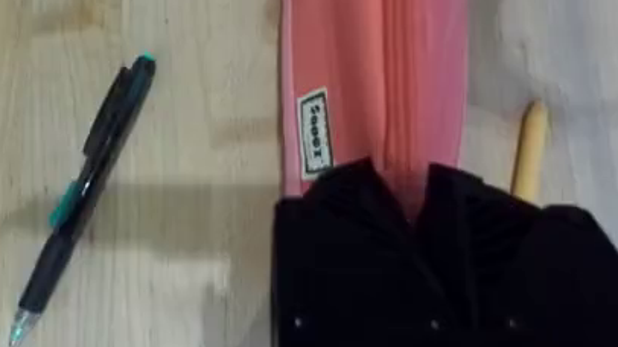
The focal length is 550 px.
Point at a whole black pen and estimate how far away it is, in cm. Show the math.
Pixel: (81, 203)
Edges: (9, 346), (146, 53)
Size in pixels = sqrt((146 - 9)**2 + (346 - 53)**2) = 323 px
Physical size ~ 14.7 cm
Depth = focal length * physical size / size in pixels = 550 * 14.7 / 323 = 25.0 cm
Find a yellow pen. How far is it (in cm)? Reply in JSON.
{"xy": [527, 151], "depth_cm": 27.8}
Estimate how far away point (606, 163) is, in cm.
28.4
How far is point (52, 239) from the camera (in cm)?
25.2
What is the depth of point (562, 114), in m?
0.29
